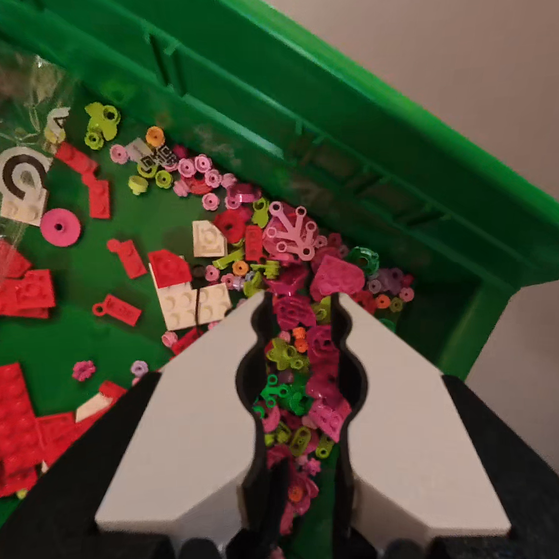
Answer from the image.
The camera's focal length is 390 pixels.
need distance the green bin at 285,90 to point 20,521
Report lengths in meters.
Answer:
0.111
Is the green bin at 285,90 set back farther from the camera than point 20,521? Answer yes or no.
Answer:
yes
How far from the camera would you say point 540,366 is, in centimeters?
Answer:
21.4
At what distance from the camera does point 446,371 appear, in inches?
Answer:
6.1
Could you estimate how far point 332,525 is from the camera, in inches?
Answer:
6.4
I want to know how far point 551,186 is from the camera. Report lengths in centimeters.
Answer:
21.3
